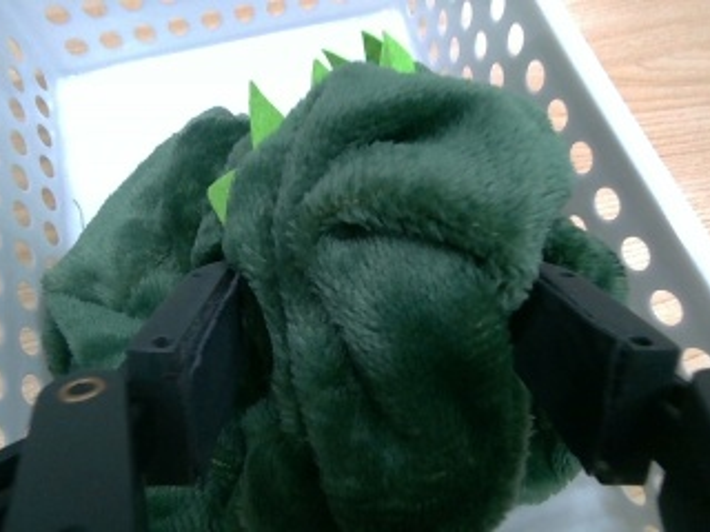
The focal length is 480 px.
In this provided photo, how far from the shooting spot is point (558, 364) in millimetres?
82

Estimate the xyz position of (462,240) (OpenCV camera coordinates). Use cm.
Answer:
(1.6, -0.4, 7.5)

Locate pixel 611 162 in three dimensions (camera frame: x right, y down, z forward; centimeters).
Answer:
(6.1, -2.5, 11.9)

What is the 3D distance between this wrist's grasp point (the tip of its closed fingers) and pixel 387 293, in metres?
0.039

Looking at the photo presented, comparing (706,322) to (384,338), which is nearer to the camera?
(384,338)

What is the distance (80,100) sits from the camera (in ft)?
0.638

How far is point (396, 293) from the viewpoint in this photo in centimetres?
7.5

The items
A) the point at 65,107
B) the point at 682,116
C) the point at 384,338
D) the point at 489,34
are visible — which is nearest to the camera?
the point at 384,338

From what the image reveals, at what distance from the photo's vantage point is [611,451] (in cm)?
7.2

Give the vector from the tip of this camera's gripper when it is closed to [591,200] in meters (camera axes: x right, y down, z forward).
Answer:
(0.058, -0.025, 0.014)

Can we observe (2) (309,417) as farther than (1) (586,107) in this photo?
No

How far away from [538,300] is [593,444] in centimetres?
2.4

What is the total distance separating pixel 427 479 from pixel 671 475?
0.033 m

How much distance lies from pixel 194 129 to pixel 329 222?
0.278ft

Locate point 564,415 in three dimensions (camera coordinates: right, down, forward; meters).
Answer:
(0.034, 0.025, 0.081)

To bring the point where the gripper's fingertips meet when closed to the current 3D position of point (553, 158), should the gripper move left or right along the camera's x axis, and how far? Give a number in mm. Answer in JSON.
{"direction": "right", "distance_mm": 31}

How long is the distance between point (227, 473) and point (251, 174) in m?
0.075

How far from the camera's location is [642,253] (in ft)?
0.384

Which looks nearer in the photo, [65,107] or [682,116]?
[65,107]

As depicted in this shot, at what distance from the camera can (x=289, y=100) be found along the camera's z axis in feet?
0.659

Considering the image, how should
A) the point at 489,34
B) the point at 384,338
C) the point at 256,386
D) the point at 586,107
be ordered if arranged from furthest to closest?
the point at 489,34, the point at 586,107, the point at 256,386, the point at 384,338

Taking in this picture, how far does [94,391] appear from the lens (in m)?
0.063

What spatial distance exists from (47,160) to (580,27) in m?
0.237

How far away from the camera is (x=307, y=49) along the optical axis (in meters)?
0.211

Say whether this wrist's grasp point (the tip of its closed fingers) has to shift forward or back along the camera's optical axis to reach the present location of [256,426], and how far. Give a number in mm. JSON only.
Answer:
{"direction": "back", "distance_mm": 21}

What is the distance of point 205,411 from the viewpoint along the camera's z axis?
0.072m

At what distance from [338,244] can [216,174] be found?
70mm
